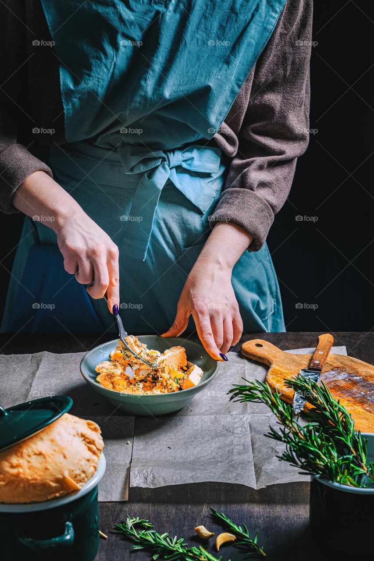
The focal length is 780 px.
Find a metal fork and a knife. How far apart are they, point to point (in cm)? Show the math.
Metal fork: pixel (125, 335), depth: about 117.0 cm
Knife: pixel (313, 368), depth: about 116.2 cm
Difference in the image plane: about 28.5 cm
Depth difference = 117.0 - 116.2 = 0.8 cm
Total distance = sqrt(difference in the image plane^2 + depth difference^2) = sqrt(28.5^2 + 0.8^2) = 28.5 cm
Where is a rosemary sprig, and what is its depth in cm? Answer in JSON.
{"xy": [241, 536], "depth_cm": 86.6}
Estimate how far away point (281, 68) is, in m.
1.322
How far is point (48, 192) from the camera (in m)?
1.177
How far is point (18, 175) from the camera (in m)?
1.181
